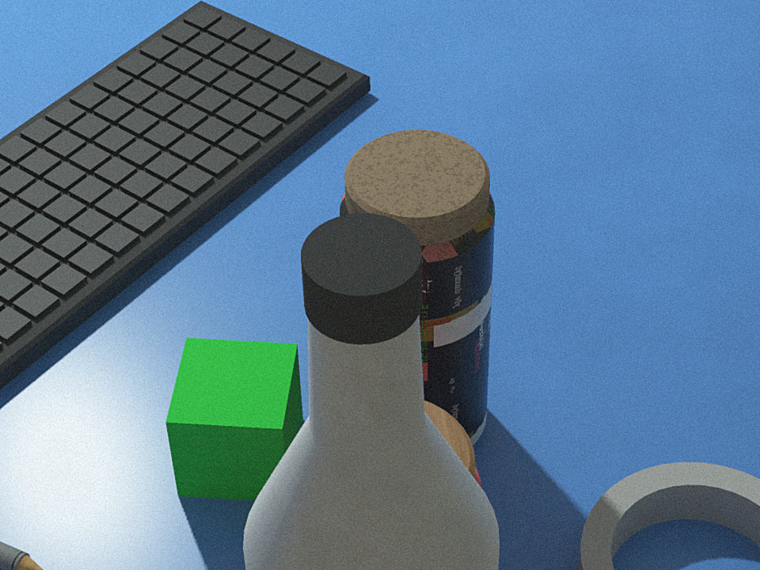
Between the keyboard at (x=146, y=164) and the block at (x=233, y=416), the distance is 22.4 cm.
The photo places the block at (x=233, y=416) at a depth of 69.8 cm.
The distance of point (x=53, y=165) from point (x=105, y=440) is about 18.7 cm.
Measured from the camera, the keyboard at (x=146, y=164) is 87.7 cm away.
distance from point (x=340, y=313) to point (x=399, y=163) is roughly 26.8 cm
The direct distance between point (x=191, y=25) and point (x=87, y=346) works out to 25.1 cm.
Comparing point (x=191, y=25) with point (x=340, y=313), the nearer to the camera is point (x=340, y=313).
